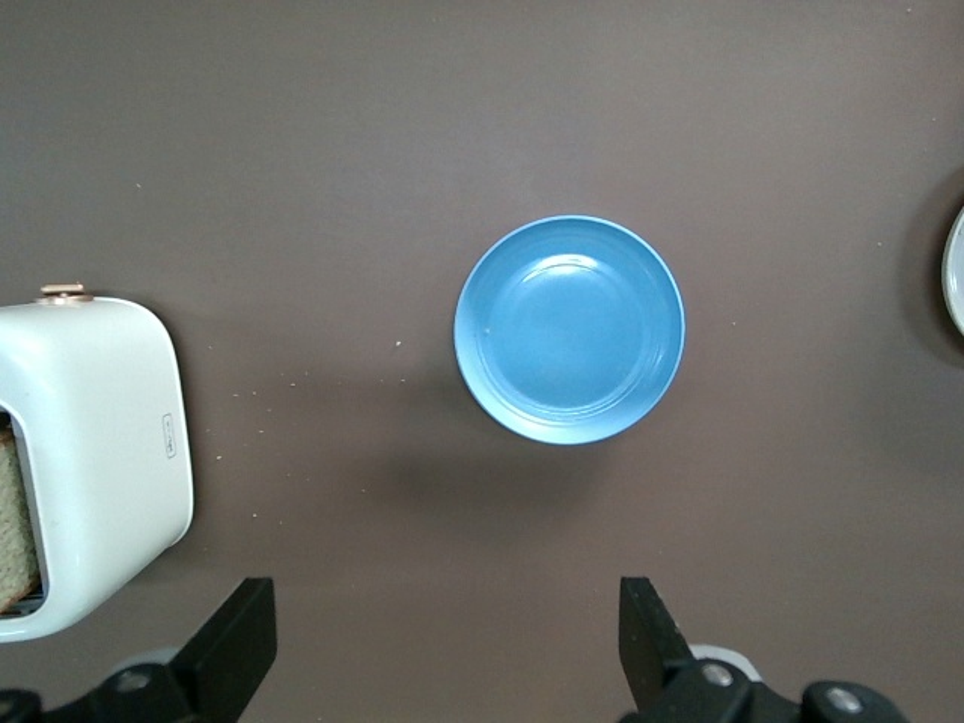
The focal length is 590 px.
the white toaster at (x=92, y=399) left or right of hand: Left
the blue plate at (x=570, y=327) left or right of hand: Right
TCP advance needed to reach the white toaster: 23 cm
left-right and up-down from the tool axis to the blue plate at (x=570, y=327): 8 cm to the right, 7 cm up
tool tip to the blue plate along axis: 36 cm
